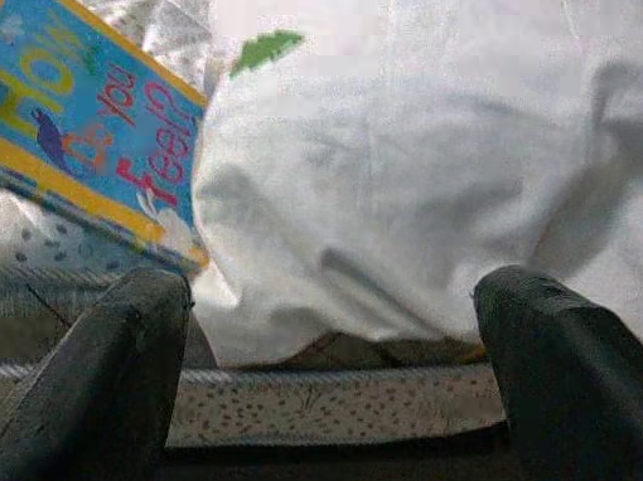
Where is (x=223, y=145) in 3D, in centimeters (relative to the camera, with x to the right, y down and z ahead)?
(-5.4, -5.3, 28.2)

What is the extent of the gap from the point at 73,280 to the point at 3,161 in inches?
3.17

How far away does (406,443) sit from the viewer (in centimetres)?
47.8

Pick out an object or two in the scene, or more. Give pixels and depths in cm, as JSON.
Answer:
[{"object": "book", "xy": [72, 111], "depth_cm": 30.1}, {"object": "pillow", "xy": [449, 169], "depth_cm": 26.5}]

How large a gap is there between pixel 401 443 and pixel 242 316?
0.265 metres

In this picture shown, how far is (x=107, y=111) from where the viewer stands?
32.4cm

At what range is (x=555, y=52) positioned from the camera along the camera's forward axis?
26.5cm

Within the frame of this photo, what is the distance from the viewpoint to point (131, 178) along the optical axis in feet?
1.026

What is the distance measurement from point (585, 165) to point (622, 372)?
0.229m

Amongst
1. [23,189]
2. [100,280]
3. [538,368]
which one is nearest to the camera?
[538,368]

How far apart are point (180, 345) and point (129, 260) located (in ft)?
0.793

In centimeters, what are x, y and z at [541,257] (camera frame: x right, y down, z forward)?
(12.2, 1.0, 28.9)

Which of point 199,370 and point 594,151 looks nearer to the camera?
point 594,151

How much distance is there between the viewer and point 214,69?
12.71 inches

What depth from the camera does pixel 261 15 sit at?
321 mm

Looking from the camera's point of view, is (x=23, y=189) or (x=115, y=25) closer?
(x=23, y=189)

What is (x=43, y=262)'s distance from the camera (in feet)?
0.997

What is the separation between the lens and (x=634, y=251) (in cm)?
29.1
